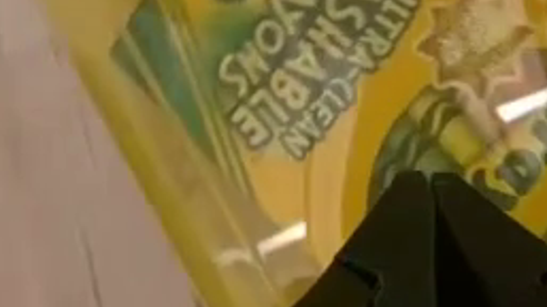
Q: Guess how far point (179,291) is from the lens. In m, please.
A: Around 0.193m.
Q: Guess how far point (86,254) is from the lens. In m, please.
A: Around 0.207m.
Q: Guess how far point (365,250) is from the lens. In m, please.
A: Around 0.078m.
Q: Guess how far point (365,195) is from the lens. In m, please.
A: Around 0.146m.
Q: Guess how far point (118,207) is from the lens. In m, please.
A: Around 0.203m.
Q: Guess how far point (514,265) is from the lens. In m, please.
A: Around 0.073m.
